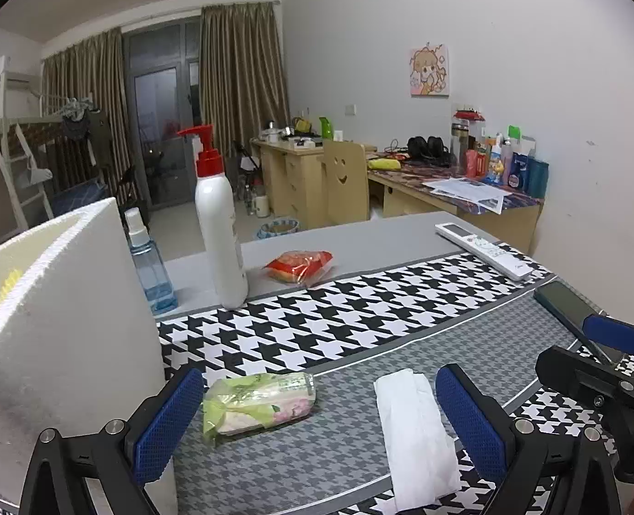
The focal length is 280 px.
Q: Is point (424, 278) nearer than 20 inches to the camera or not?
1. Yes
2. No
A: 1
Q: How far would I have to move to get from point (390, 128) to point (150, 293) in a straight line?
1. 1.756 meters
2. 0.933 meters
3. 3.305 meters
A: 1
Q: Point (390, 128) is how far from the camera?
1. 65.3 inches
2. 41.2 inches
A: 1
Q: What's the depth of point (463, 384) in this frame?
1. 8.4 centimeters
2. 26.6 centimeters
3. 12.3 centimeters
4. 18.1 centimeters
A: 1
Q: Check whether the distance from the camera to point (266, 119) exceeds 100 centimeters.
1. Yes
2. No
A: 1
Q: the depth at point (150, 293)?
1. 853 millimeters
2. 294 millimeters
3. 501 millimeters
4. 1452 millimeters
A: 2
